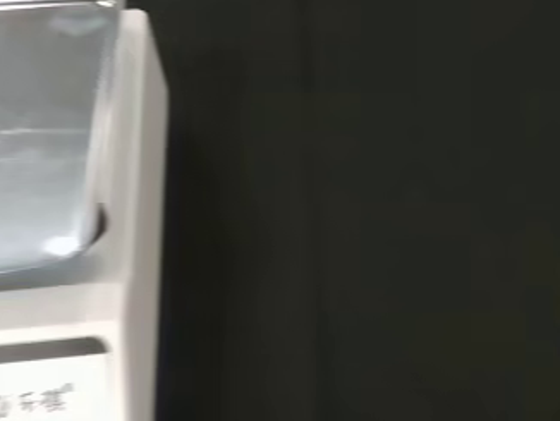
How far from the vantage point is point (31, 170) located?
0.392m

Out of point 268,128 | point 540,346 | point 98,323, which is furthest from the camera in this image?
point 268,128

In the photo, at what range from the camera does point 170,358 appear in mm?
415

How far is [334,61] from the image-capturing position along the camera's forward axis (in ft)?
1.731

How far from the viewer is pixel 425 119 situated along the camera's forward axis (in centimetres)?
49.5

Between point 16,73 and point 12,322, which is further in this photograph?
point 16,73

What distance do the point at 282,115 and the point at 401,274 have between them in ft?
0.364

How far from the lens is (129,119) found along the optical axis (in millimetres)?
430

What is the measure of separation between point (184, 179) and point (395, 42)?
135mm

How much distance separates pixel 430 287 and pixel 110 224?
0.434 feet

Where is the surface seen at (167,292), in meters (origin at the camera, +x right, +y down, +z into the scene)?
(-0.046, 0.034, 0.437)

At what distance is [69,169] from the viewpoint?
39.1 cm

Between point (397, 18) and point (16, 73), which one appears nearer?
point (16, 73)

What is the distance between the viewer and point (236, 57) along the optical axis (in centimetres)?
53.5

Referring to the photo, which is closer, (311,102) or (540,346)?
(540,346)

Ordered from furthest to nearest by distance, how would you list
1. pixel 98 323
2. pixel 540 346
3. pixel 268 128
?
pixel 268 128 > pixel 540 346 > pixel 98 323

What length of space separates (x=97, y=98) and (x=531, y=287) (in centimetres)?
18.8

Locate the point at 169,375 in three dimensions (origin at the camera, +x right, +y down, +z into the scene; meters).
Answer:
(-0.043, 0.064, 0.410)

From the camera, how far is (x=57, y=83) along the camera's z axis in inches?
16.60

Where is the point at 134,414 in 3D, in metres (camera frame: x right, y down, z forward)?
(-0.050, 0.070, 0.361)

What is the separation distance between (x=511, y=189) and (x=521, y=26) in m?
0.114

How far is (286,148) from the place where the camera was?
1.602ft
